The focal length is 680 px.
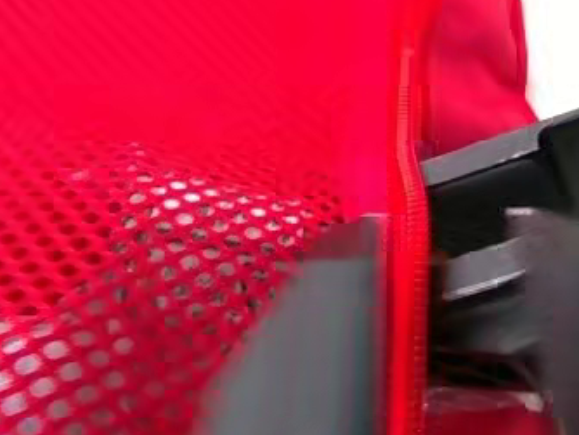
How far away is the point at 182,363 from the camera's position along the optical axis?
0.396 feet

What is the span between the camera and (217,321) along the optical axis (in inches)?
4.85

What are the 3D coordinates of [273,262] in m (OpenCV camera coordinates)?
(-0.003, 0.008, 0.127)

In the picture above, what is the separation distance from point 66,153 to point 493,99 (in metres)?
0.098

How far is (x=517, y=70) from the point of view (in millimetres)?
175

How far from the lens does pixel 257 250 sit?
128 mm

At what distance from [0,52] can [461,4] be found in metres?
0.111

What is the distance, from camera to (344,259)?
0.090 meters

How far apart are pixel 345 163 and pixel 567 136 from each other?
1.77 inches

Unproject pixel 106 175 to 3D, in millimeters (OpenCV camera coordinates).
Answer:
(-34, -8, 136)

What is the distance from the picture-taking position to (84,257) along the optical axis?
0.128 m

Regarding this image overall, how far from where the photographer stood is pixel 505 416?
124 millimetres

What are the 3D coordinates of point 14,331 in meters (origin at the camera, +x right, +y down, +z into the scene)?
(-0.045, 0.019, 0.121)

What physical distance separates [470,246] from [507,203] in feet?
0.038

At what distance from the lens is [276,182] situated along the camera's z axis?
0.451 feet

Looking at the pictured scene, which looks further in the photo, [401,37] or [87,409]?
[401,37]

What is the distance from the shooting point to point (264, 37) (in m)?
0.166

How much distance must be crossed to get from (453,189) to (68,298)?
70 millimetres

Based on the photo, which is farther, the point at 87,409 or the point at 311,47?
the point at 311,47

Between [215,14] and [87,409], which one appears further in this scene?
[215,14]

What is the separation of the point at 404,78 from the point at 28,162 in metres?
0.083
